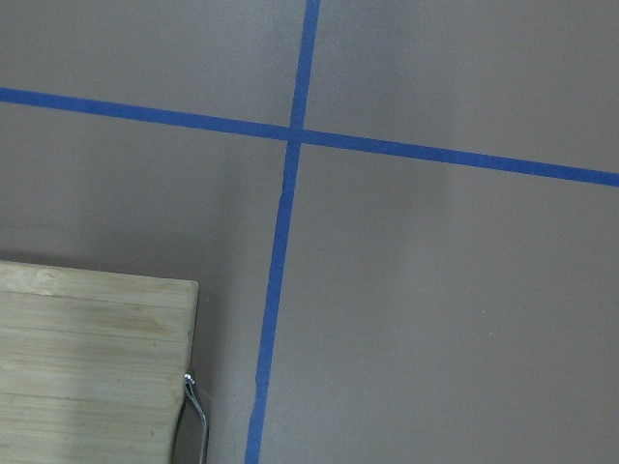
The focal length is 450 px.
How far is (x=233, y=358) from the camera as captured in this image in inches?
12.87

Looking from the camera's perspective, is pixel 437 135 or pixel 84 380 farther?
pixel 437 135

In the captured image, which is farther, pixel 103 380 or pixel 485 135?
pixel 485 135

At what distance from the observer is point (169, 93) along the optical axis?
0.331 metres

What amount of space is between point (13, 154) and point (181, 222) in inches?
5.12

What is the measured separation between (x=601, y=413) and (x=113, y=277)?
378mm

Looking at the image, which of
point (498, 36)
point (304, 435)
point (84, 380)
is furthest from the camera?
point (498, 36)

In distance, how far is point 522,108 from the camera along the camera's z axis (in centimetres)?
34.9

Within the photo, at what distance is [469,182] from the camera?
1.130ft

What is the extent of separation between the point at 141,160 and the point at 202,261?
0.086m

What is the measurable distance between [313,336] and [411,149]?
0.160 m

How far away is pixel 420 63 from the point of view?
1.133 feet

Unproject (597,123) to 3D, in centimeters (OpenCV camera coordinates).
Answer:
(22.7, -8.5, 35.3)

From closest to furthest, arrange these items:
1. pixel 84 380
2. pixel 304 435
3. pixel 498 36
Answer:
1. pixel 84 380
2. pixel 304 435
3. pixel 498 36

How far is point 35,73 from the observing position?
0.325 meters

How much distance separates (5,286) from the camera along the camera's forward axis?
0.987 ft

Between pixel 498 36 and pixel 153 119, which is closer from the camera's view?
pixel 153 119

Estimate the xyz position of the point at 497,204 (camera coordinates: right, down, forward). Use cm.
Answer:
(14.4, -2.0, 34.5)

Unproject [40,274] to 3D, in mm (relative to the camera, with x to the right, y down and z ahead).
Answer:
(-183, 29, 303)

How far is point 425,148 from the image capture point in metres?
0.343

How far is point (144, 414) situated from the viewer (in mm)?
303

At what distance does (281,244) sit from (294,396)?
0.370ft

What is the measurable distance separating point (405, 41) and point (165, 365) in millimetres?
297
